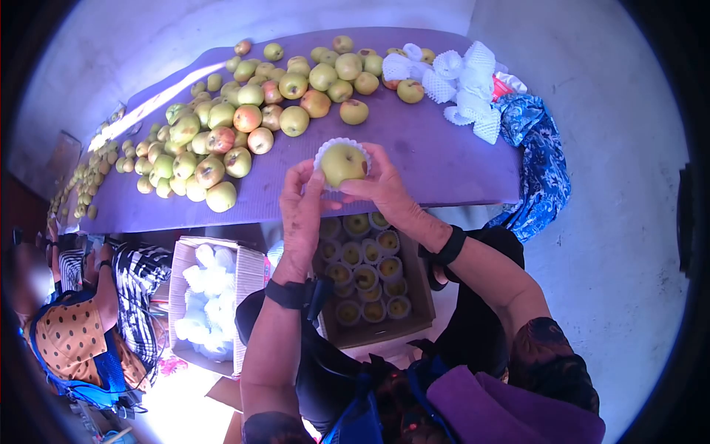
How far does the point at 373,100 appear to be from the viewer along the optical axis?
0.497 metres

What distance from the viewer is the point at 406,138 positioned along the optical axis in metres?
0.459

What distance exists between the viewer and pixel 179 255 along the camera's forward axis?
0.614 metres

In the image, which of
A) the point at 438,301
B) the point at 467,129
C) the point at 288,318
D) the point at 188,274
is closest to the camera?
the point at 288,318

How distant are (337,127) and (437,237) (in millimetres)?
332

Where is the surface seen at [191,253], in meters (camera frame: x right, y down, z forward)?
(-0.570, 0.123, 0.677)

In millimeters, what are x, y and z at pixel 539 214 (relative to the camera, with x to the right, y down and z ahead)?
(458, -14, 399)

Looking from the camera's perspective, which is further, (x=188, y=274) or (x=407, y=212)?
(x=188, y=274)

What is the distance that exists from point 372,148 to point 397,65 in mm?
293

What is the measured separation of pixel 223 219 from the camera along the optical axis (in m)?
0.429

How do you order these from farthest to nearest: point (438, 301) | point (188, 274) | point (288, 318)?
point (438, 301) → point (188, 274) → point (288, 318)

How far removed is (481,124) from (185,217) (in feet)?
2.366

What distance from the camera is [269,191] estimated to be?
1.448 ft

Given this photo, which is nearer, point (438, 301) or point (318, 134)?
point (318, 134)

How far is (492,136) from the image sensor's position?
1.378ft

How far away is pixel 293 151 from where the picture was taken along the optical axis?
1.544 feet

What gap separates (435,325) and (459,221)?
412mm

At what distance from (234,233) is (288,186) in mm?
611

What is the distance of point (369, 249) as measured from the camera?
0.717 meters

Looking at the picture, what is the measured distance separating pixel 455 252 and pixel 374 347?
1.901 ft

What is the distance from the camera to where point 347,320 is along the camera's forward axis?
677 millimetres

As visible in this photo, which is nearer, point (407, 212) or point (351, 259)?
point (407, 212)

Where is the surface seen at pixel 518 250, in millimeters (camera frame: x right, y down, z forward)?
(308, 56, 324)
